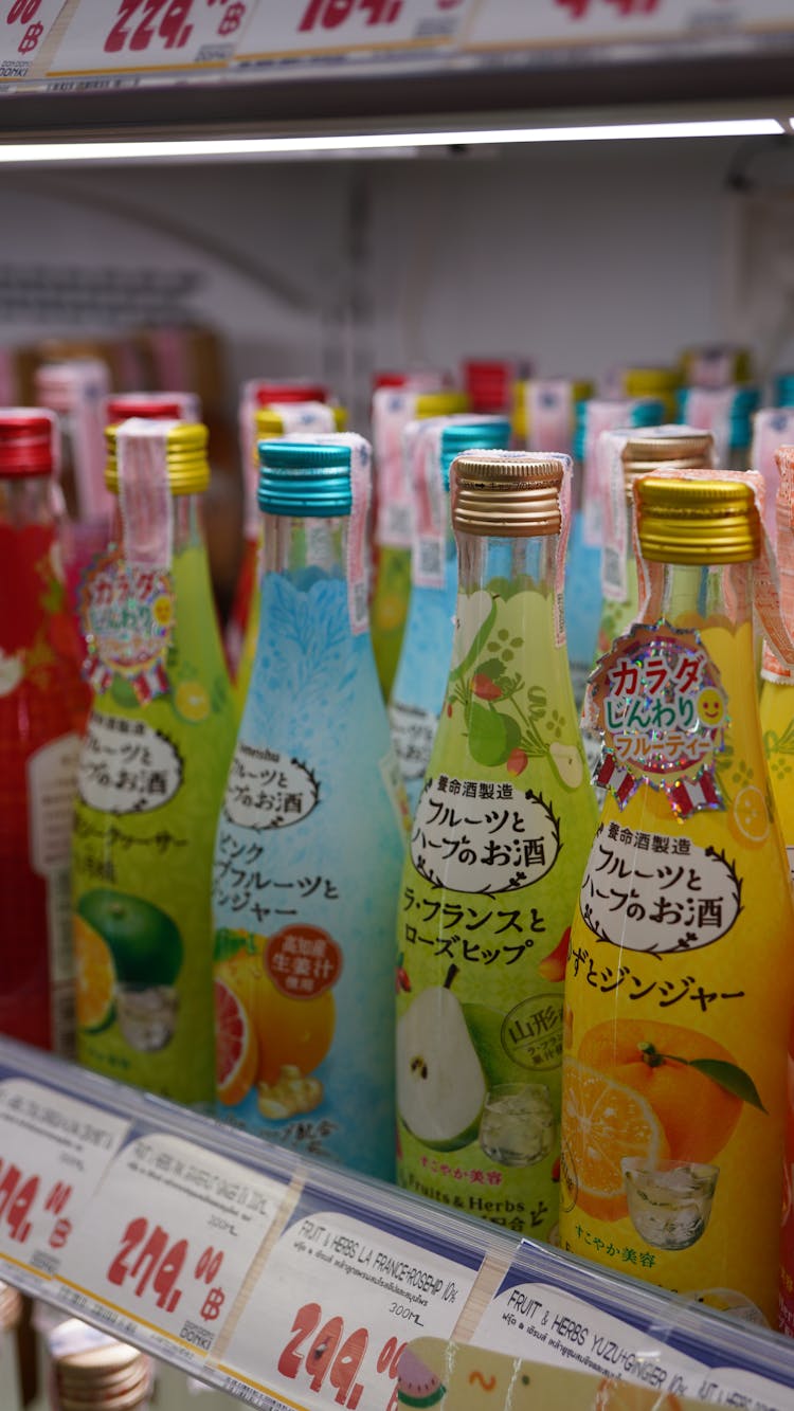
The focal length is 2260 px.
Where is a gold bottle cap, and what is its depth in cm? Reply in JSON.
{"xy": [697, 520], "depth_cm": 54.6}
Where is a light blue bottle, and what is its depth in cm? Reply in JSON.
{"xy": [309, 837], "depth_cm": 66.1}
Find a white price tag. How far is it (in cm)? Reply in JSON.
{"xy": [169, 1244], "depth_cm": 61.3}
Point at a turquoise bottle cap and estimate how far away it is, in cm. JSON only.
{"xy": [305, 478], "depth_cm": 62.7}
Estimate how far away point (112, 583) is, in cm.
69.6
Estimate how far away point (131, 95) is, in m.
0.550
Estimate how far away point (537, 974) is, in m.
0.620
